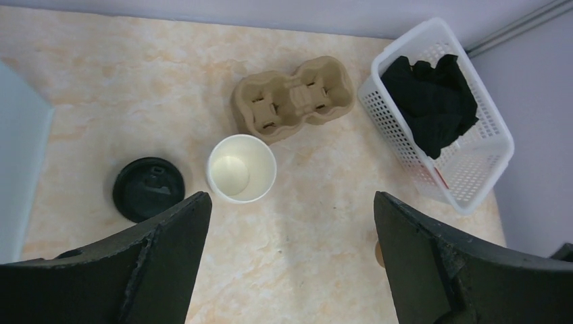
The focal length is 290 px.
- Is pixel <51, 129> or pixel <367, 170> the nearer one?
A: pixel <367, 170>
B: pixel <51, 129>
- B
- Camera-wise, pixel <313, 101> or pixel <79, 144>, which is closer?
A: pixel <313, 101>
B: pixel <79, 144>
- B
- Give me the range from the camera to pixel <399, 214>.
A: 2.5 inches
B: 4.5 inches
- B
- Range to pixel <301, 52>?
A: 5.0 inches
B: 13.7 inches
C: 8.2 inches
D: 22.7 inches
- D
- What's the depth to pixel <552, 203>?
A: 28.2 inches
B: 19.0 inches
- A
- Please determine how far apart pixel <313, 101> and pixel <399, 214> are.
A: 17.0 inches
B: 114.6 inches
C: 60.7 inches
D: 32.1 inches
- A
